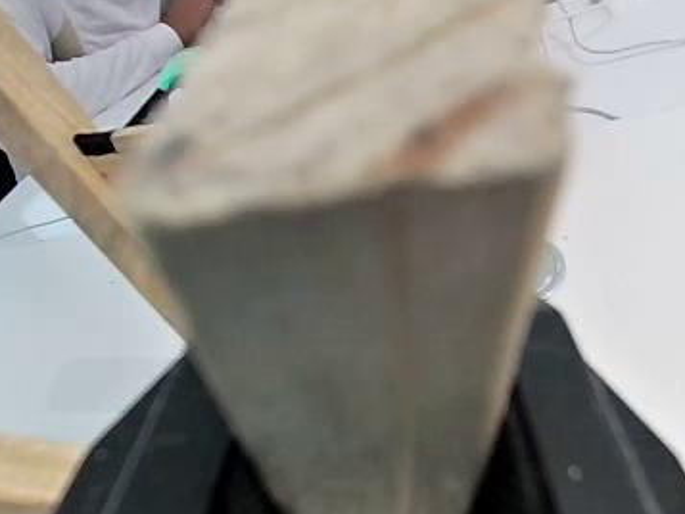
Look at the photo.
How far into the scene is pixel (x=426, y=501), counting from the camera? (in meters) 0.06 meters.
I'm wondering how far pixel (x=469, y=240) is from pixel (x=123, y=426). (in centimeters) 4 centimeters.
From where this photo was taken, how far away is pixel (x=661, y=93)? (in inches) 16 inches.
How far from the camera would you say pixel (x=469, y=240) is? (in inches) 2 inches.
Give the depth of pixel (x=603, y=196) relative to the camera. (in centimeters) 35 centimeters.
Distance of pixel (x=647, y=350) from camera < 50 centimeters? Yes.
